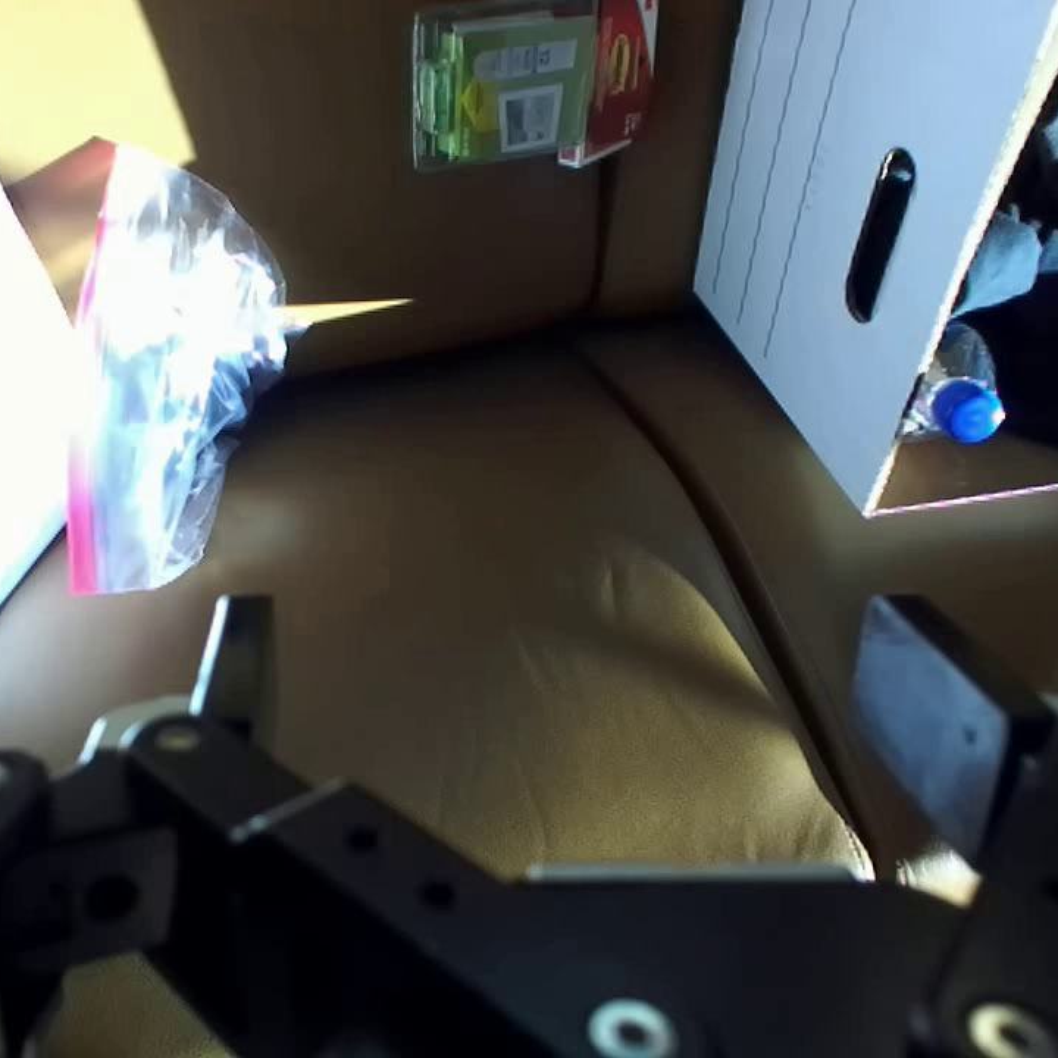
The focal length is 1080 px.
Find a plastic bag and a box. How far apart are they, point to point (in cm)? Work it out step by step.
Plastic bag: pixel (162, 381), depth ~ 67.2 cm
Box: pixel (805, 206), depth ~ 66.4 cm
Difference in the image plane ~ 41.1 cm
Depth difference = 67.2 - 66.4 = 0.8 cm
Total distance = sqrt(difference in the image plane**2 + depth difference**2) = sqrt(41.1**2 + 0.8**2) = 41.1 cm
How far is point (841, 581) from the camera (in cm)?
69.9
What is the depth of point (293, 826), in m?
0.093
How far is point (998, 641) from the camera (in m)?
0.661
